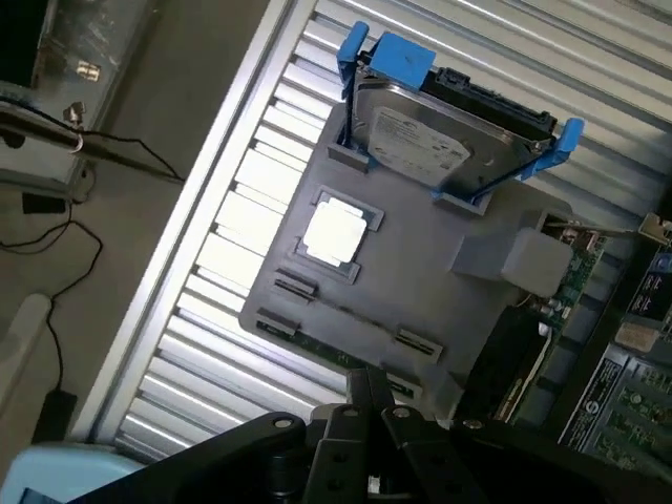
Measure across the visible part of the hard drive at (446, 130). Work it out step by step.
Actual size ≈ 9.7 cm
Edge pixels: (354, 88), (522, 165)
Apparent size = √((522 − 354)² + (165 − 88)²) = 185 px
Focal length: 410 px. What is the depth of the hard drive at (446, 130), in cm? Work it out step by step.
Depth = focal length × actual size / apparent size = 410 × 9.7 / 185 = 21.5 cm
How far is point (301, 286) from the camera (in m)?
0.322
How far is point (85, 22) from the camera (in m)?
1.065
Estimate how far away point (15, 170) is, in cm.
105.8
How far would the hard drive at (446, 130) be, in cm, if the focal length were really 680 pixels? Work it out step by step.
Depth = focal length × actual size / apparent size = 680 × 9.7 / 185 = 35.7 cm
